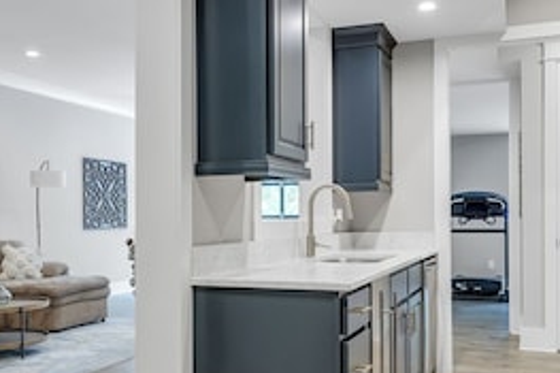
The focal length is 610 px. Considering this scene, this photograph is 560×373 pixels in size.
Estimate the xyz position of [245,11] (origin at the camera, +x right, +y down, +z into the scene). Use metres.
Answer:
(-0.12, -0.66, 2.40)

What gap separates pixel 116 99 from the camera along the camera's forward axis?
8900 millimetres

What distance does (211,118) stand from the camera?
241cm

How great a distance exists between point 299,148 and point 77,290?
4384mm

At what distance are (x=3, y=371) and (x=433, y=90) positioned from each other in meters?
3.80

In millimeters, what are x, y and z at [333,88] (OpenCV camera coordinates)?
(380, -665, 4296)

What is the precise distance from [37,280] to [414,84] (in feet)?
14.4

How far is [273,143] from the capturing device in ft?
7.82

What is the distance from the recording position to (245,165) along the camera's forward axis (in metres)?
2.35

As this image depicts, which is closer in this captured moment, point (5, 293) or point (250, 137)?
point (250, 137)

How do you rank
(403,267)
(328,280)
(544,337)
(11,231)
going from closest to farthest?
(328,280) → (403,267) → (544,337) → (11,231)

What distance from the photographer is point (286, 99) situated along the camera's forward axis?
254 cm

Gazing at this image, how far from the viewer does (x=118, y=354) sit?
511cm

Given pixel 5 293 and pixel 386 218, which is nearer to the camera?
pixel 386 218

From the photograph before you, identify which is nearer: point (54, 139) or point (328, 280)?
point (328, 280)

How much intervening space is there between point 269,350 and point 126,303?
21.6 feet

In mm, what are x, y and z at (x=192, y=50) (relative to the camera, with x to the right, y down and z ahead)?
(-329, -515, 2416)

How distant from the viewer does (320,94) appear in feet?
13.8

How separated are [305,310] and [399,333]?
1028 mm

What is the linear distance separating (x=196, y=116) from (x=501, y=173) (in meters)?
8.52

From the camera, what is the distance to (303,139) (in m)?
2.71

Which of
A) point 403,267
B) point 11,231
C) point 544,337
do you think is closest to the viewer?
point 403,267

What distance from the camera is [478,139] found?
33.7ft
